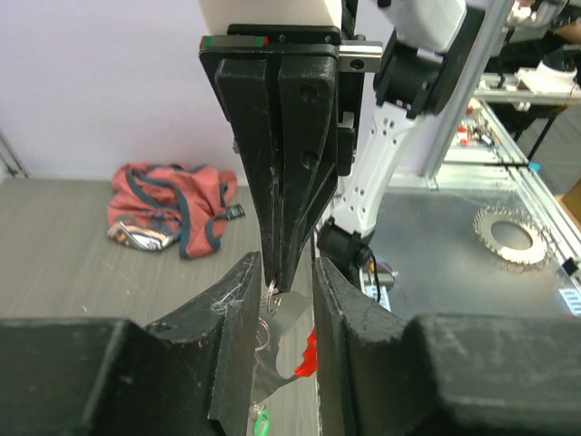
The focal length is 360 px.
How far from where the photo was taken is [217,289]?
0.101m

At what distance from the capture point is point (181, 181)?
0.731 m

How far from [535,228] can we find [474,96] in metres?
0.574

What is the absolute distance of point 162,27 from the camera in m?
0.639

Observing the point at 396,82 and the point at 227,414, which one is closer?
the point at 227,414

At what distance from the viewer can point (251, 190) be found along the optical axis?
0.595ft

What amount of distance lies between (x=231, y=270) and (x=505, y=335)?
9.4 centimetres

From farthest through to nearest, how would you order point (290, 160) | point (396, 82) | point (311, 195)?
point (396, 82) > point (311, 195) > point (290, 160)

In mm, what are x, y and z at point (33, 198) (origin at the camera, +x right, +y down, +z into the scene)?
(-569, -46, 777)

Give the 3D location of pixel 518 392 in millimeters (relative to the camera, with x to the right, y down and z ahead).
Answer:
(20, 15, 31)

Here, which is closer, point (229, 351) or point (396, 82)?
point (229, 351)

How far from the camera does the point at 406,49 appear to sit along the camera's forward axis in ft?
1.401

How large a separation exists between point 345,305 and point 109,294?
0.641 meters

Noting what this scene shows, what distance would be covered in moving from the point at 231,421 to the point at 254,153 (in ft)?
0.389

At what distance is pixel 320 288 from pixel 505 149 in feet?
3.535

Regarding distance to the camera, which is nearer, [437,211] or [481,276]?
[481,276]

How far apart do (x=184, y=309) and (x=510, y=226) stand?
2.824 feet

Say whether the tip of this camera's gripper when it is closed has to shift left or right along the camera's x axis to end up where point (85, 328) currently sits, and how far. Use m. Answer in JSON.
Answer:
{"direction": "left", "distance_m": 0.018}

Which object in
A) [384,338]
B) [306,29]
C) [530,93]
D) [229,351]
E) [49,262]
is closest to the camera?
[384,338]

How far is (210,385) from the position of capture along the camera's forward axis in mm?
60

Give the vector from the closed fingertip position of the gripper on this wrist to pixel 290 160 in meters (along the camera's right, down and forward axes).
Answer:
(0.002, -0.045, 0.020)

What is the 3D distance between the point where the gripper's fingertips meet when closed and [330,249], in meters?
0.430

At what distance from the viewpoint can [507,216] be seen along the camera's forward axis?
796 mm

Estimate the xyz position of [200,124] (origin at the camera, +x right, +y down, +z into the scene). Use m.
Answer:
(-0.200, -0.209, 0.785)

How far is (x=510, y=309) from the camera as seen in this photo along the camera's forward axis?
639 mm

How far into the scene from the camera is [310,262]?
27.30 inches

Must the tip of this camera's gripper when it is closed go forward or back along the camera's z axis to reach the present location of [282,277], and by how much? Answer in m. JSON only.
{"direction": "forward", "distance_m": 0.045}
